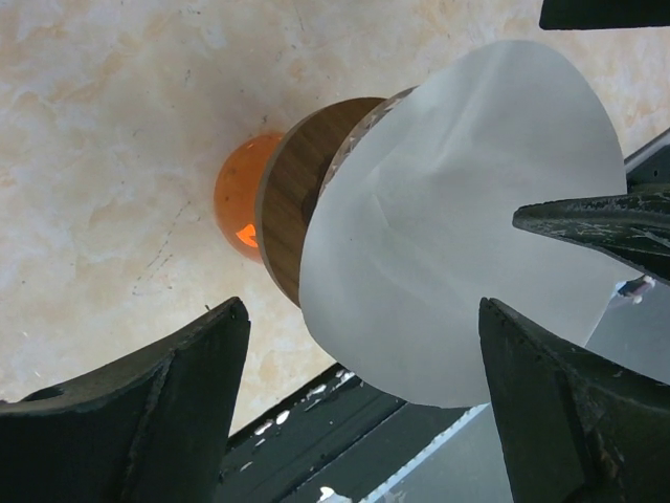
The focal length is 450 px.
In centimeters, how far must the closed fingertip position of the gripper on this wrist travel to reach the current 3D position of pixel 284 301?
19.2

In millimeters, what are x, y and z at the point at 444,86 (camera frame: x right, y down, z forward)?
(27, -41, 110)

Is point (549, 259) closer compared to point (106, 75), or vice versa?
point (549, 259)

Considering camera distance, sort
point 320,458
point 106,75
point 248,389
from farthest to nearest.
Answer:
point 320,458 → point 248,389 → point 106,75

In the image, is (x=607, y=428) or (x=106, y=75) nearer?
(x=607, y=428)

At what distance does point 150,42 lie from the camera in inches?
10.80

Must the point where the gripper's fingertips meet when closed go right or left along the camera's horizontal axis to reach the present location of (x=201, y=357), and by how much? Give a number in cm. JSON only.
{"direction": "left", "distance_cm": 4.1}

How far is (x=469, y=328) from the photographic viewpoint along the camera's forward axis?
14.2 cm

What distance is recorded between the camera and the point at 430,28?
34.7cm

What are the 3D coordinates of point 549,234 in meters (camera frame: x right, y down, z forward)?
(0.067, -0.005, 0.136)

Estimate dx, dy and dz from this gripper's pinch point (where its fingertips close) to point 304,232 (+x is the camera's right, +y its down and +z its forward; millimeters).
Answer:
(-21, -27, 32)

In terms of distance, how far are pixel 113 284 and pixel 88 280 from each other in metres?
0.01

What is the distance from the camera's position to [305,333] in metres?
0.35

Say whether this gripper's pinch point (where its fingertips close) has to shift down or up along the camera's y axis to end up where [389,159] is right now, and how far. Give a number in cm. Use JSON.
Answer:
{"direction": "up", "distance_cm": 4.4}

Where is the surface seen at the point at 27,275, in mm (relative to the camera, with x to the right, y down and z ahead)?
(-176, 14, 269)

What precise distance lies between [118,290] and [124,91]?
0.12 m

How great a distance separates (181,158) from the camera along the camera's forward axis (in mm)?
292

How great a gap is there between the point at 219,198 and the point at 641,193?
24.9 centimetres

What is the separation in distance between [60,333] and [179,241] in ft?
0.29

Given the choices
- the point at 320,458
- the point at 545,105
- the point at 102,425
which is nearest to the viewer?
the point at 102,425

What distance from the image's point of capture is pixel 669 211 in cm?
10.1

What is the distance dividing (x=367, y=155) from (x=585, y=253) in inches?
3.43

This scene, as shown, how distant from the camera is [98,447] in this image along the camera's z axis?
67 mm

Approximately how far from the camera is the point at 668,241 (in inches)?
4.43

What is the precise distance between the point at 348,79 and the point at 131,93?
14.4cm

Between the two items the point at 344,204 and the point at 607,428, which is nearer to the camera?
the point at 607,428

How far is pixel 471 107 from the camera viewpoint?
0.12 m
